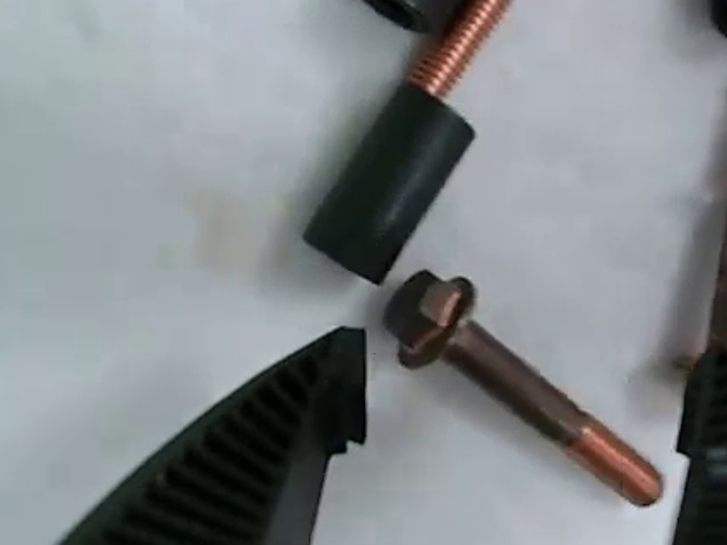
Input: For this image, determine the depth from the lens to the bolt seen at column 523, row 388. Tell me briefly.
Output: About 0.158 m.
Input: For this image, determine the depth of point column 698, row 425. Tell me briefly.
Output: About 0.104 m.
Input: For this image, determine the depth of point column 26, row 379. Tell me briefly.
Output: About 0.151 m.
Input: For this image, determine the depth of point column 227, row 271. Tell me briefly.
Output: About 0.155 m.
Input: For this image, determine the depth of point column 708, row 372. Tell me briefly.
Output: About 0.114 m.
